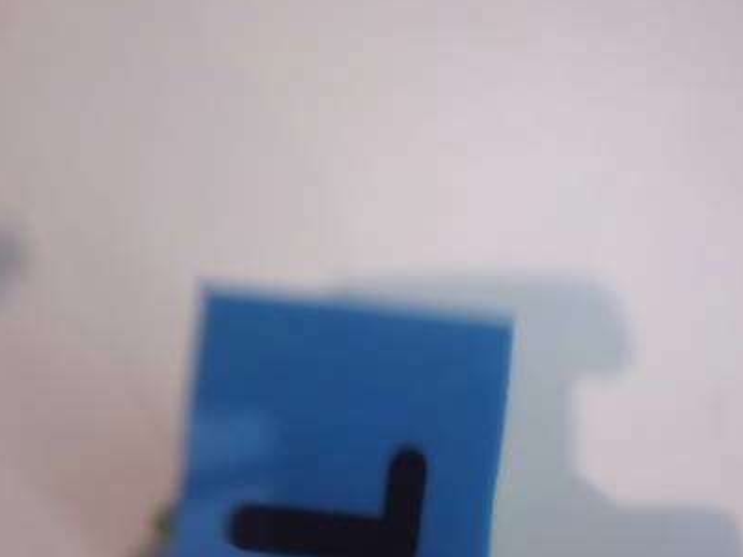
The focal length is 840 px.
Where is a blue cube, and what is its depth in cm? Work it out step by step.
Pixel: (347, 421)
Edges: (189, 455), (493, 492)
Span in the image = sqrt((493 - 189)^2 + (492 - 455)^2) = 306 px
Real span ≈ 4.5 cm
Distance = focal length * real span / span in the image = 840 * 4.5 / 306 = 12.4 cm
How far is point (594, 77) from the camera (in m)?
0.241
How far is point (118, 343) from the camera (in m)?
0.235
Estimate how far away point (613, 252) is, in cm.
23.0
